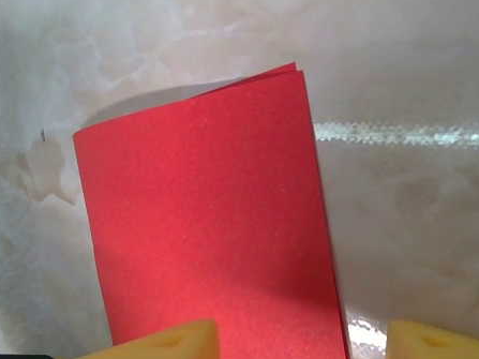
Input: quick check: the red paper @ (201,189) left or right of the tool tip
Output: left
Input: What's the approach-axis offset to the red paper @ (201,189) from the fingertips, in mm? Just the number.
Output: 35
